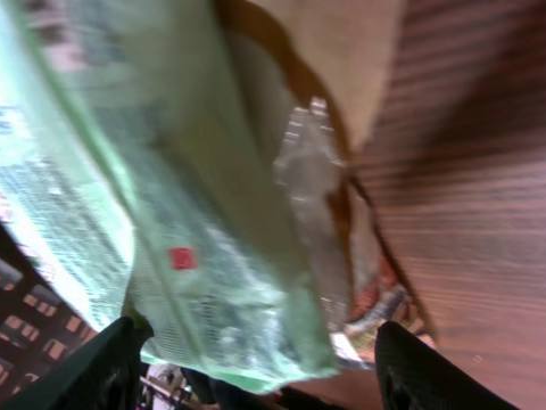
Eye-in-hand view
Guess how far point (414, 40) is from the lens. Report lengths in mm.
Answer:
About 67 mm.
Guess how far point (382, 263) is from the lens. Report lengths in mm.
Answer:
About 117 mm.
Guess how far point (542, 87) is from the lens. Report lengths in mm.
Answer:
About 64 mm.
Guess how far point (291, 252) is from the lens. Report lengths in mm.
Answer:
About 82 mm.
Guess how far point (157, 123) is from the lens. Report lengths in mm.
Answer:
About 62 mm.
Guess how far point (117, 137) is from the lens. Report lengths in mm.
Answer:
About 63 mm.
